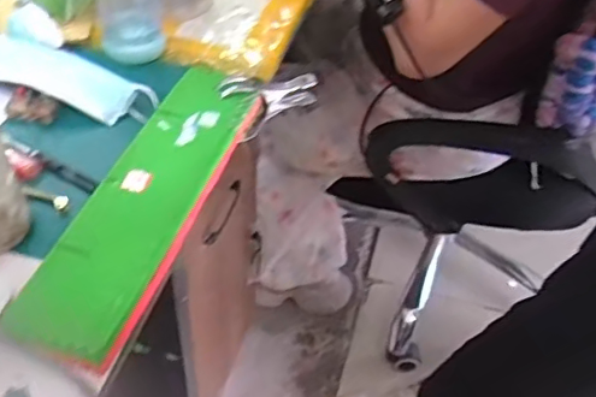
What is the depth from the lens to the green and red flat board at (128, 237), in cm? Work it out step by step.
Opposite edges: (224, 78), (31, 350)
Actual size across the line of sight ≈ 28.4 cm
Size in pixels = √((224 − 31)² + (350 − 78)²) = 334 px
Focal length ≈ 680 px
Depth = focal length × actual size / size in pixels = 680 × 28.4 / 334 = 57.8 cm
